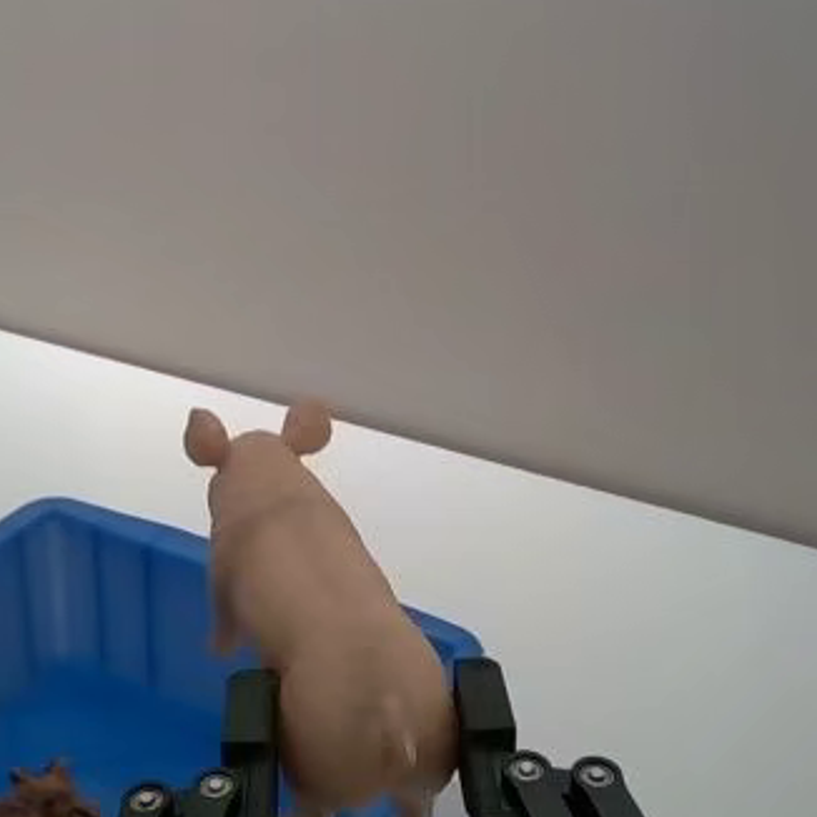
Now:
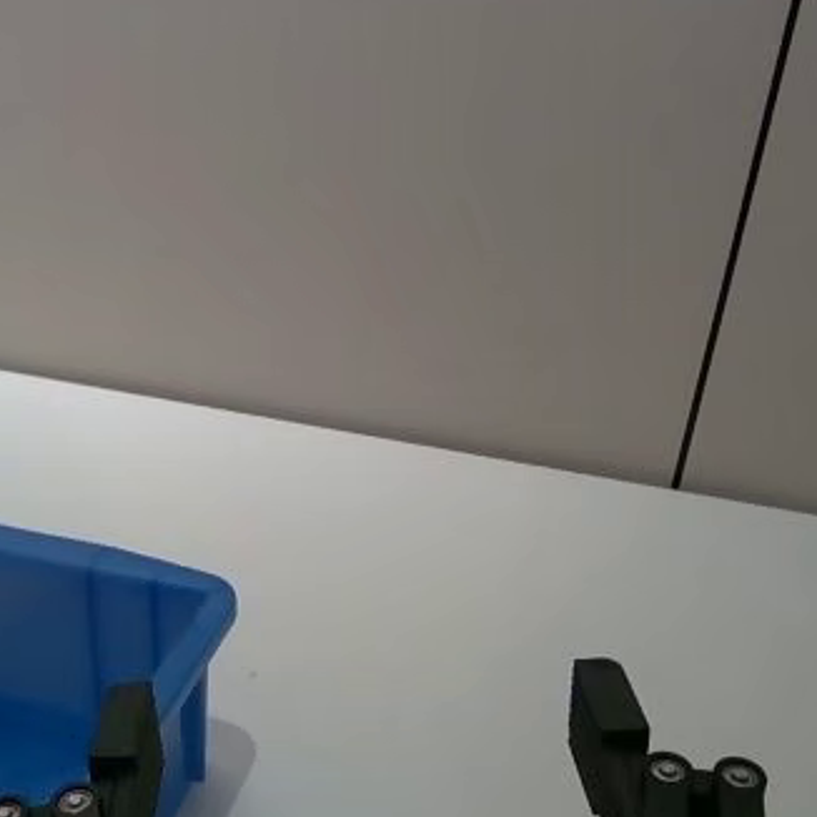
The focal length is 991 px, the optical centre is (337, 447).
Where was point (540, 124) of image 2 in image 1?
[807, 181]
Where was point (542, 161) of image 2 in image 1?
[806, 220]
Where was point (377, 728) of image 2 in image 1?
hidden
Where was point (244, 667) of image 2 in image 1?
hidden
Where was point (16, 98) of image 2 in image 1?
[265, 131]
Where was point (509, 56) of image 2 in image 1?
[782, 109]
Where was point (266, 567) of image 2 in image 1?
[483, 617]
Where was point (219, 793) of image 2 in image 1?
out of view
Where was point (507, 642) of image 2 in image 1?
[739, 726]
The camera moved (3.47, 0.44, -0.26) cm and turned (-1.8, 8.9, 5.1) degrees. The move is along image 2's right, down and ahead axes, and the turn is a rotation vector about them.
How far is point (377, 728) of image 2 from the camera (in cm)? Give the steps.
Match in image 1: hidden, so can't triangulate
Depth by eye ≈ 37.2 cm
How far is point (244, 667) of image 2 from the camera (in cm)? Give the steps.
Match in image 1: hidden, so can't triangulate
Depth by eye ≈ 39.8 cm
